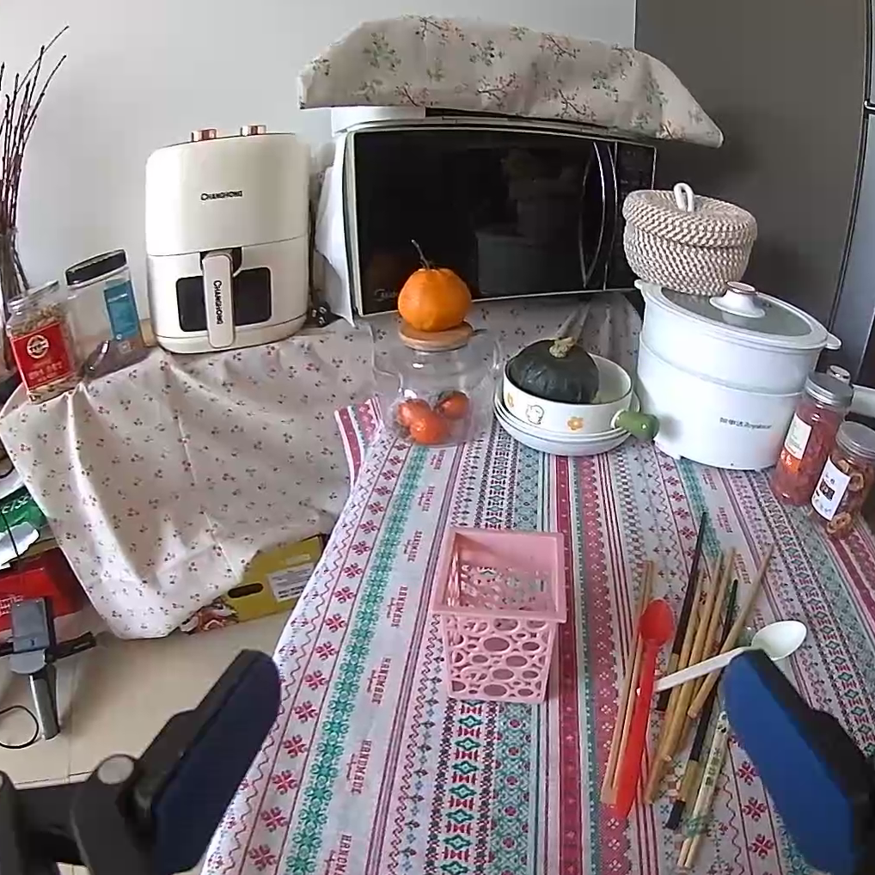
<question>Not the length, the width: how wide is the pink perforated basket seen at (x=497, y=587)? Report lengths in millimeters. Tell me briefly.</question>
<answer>The pink perforated basket seen at (x=497, y=587): about 76 millimeters.</answer>
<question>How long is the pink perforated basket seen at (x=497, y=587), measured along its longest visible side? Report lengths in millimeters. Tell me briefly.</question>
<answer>It comes to about 116 millimeters.</answer>
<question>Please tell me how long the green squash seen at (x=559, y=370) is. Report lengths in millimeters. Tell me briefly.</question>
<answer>It comes to about 104 millimeters.</answer>
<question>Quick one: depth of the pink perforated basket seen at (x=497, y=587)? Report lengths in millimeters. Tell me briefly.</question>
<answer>It's about 370 millimeters away.</answer>
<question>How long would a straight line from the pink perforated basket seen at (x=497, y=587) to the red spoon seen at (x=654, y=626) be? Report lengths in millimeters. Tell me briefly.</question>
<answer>Roughly 133 millimeters in a straight line.</answer>
